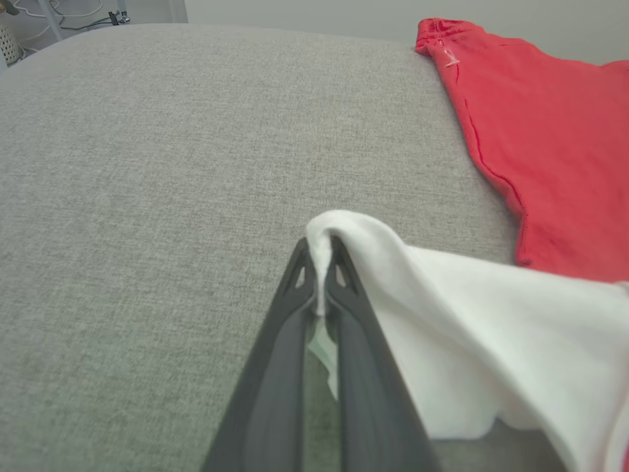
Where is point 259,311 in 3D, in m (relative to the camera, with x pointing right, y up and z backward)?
(-0.021, -0.028, -0.121)

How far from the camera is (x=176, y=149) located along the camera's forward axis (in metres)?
0.172

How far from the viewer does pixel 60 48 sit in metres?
0.279

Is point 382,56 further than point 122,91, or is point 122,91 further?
point 382,56

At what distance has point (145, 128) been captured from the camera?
0.183 meters

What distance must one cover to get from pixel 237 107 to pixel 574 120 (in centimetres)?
21.2

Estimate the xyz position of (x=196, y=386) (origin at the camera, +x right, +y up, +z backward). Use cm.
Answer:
(-3.9, -5.0, -10.6)

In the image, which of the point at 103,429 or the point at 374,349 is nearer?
the point at 374,349

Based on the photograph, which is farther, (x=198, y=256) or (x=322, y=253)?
(x=198, y=256)

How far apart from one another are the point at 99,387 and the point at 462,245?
14.9 centimetres

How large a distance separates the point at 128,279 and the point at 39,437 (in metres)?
0.056

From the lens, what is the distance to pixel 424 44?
263mm

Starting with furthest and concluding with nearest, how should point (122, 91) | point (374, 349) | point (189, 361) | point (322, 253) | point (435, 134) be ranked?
point (122, 91) > point (435, 134) > point (189, 361) > point (322, 253) > point (374, 349)

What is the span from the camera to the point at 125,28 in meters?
0.314

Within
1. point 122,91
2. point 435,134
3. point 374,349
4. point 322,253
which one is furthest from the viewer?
point 122,91

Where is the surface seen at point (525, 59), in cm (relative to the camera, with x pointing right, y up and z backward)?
(16.5, 13.8, -24.1)

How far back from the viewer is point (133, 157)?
0.550 ft

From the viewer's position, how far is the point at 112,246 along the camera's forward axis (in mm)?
134

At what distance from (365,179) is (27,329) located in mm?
154

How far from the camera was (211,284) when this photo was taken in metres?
0.126

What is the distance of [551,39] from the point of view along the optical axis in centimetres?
47.6

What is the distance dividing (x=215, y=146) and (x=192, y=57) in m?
0.126

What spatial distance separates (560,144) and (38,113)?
1.056 feet
